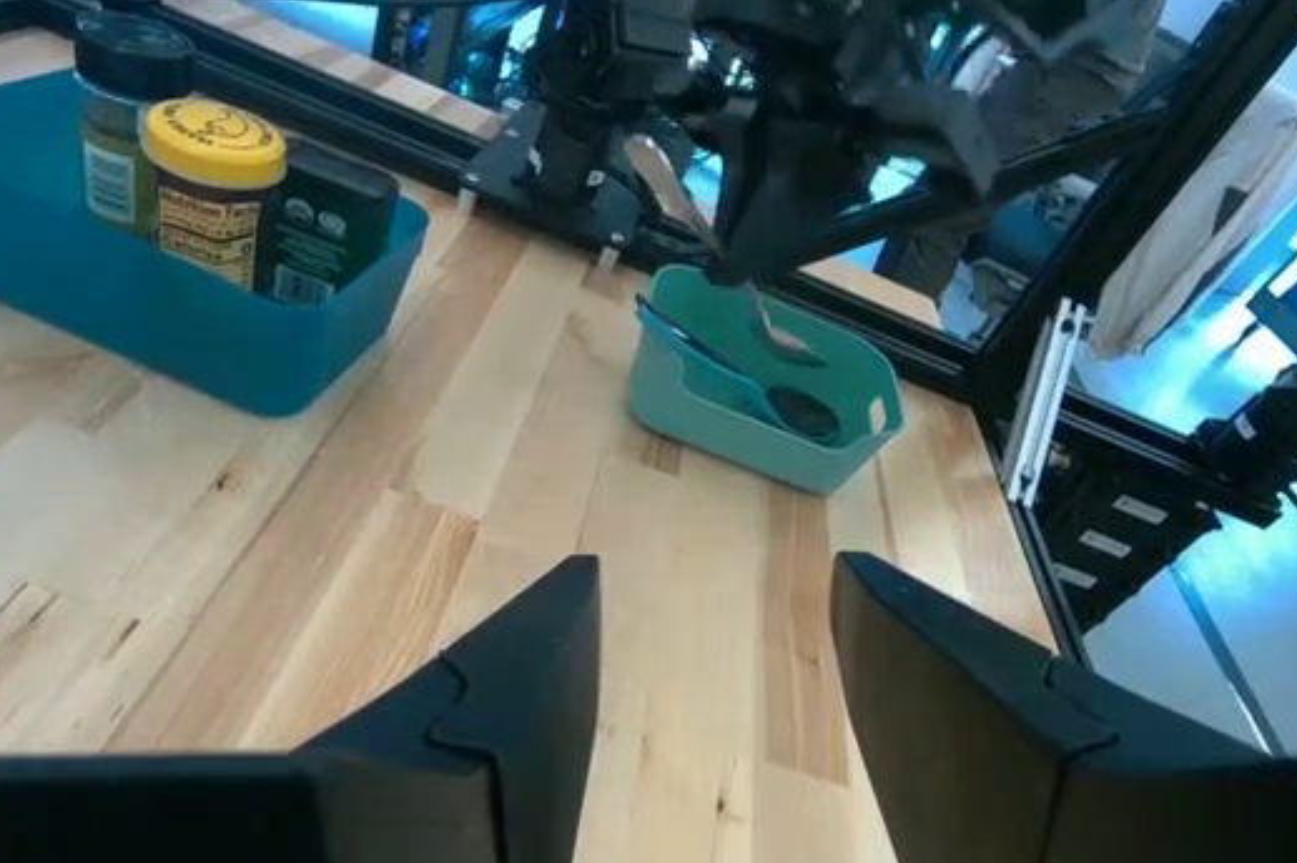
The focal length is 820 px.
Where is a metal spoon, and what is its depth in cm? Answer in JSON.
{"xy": [796, 352], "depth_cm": 51.5}
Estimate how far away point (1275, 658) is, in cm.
212.8
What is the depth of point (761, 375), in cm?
52.2
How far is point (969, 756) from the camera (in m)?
0.071
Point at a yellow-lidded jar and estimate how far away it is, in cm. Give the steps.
Location: (211, 149)
Edge pixels: (185, 258), (226, 105)
Size in pixels = √((226 − 185)² + (258 − 105)²) = 158 px
Real size ≈ 6.2 cm
Distance from the camera = focal length × real size ÷ size in pixels = 820 × 6.2 ÷ 158 = 32.2 cm
